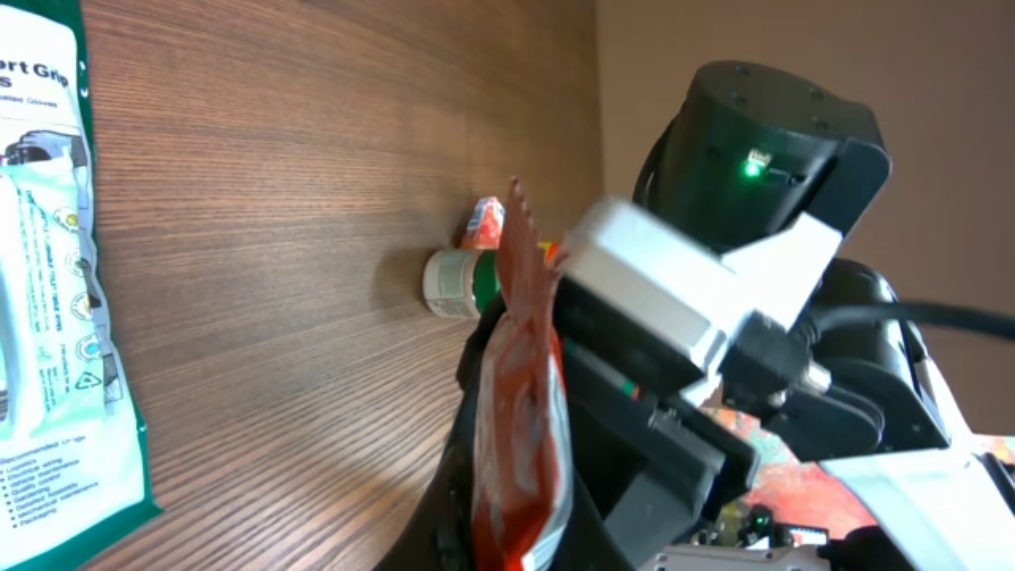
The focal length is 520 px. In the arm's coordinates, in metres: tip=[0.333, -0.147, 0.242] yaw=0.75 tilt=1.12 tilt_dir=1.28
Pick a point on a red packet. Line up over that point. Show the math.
Red packet: at (524, 467)
Spot straight below the gripper: (25, 371)
Error right in the picture ≈ -0.019 m, ignoring height (the point only appears right of the landing spot because of the viewpoint)
Error up in the picture ≈ 0.008 m, ignoring height (the point only appears below the landing spot because of the viewpoint)
Picture right, in the arm's axes = (cos(yaw), sin(yaw)) = (cos(0.75), sin(0.75)) = (0.732, 0.682)
Picture up, in the arm's axes = (-sin(yaw), cos(yaw)) = (-0.682, 0.732)
Move = error right × picture right + error up × picture up = -0.019 × (0.732, 0.682) + 0.008 × (-0.682, 0.732) = (-0.019, -0.007) m
New position = tip + move = (0.333, -0.147) + (-0.019, -0.007) = (0.314, -0.154) m
Length of the move = √((-0.019)² + (-0.007)²) = 0.02025 m
Lined up before the move (within 0.02 m)? 0.02025 ≥ 0.02, so no
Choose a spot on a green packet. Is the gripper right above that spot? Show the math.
Green packet: at (75, 478)
Spot straight below the gripper: (25, 371)
Error right in the picture ≈ 0.029 m
Error up in the picture ≈ -0.057 m
Picture right, in the arm's axes = (cos(yaw), sin(yaw)) = (cos(0.75), sin(0.75)) = (0.732, 0.682)
Picture up, in the arm's axes = (-sin(yaw), cos(yaw)) = (-0.682, 0.732)
Move = error right × picture right + error up × picture up = 0.029 × (0.732, 0.682) + (-0.057) × (-0.682, 0.732) = (0.060, -0.022) m
New position = tip + move = (0.333, -0.147) + (0.060, -0.022) = (0.393, -0.169) m
Length of the move = √(0.060² + (-0.022)²) = 0.064 m
Lined up (within 0.02 m)? 0.064 ≥ 0.02, so no
